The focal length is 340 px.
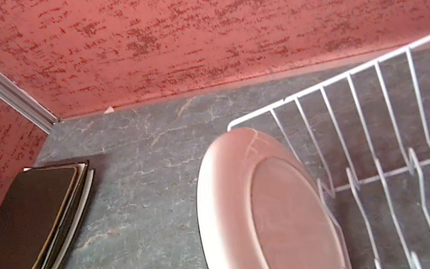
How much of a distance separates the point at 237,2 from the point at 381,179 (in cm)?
28.5

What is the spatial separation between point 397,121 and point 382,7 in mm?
138

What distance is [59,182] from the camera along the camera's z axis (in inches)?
23.48

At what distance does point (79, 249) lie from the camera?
55.6cm

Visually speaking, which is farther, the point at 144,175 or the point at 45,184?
the point at 45,184

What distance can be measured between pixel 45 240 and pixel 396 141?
517mm

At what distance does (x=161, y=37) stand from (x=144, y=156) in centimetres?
19.0

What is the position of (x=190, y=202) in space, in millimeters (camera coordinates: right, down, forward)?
(-36, 95, 495)

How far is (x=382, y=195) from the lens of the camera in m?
0.37

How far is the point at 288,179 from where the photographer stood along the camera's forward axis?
0.967ft

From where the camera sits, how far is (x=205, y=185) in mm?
234

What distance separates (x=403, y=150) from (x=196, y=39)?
334 mm

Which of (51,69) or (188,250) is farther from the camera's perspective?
(51,69)

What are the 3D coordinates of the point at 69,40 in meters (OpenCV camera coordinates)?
(-0.268, -0.158, 0.632)

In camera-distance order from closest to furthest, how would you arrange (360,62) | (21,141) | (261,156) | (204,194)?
(204,194) → (261,156) → (360,62) → (21,141)

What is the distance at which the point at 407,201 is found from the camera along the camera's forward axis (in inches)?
13.84

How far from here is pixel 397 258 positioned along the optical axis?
12.82 inches

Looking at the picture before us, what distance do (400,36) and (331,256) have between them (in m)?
0.32

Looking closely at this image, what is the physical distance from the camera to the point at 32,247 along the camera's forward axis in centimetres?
53.5

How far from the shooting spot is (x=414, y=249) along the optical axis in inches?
12.74

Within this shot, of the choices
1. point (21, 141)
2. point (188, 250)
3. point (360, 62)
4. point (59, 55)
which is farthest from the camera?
point (21, 141)

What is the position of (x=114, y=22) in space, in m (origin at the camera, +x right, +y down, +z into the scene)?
(-0.166, -0.169, 0.571)

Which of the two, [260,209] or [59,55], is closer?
[260,209]
